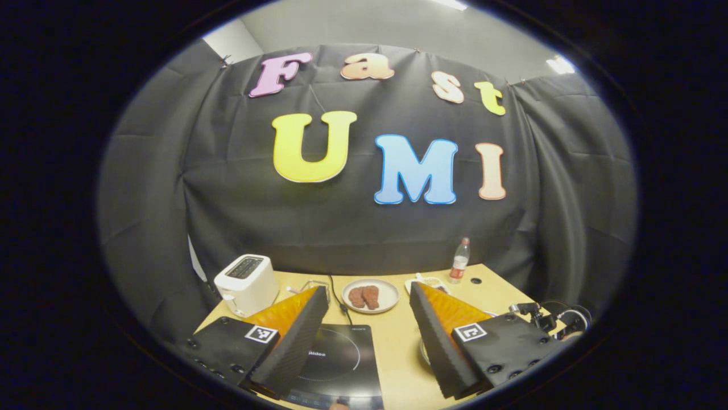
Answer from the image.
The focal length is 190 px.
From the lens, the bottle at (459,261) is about 26.3 inches away.
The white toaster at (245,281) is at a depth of 16.2 inches.
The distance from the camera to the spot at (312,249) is 29.9 inches.
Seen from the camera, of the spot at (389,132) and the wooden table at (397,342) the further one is the spot at (389,132).
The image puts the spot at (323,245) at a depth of 29.9 inches.
